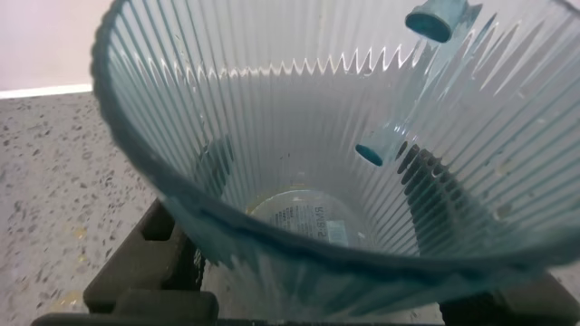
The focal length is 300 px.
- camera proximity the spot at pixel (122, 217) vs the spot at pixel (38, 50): The spot at pixel (122, 217)
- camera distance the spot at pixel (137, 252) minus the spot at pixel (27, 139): -98 millimeters
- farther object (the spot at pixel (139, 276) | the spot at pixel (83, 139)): The spot at pixel (83, 139)
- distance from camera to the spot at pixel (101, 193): 158 millimeters
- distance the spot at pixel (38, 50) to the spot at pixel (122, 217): 120 millimeters
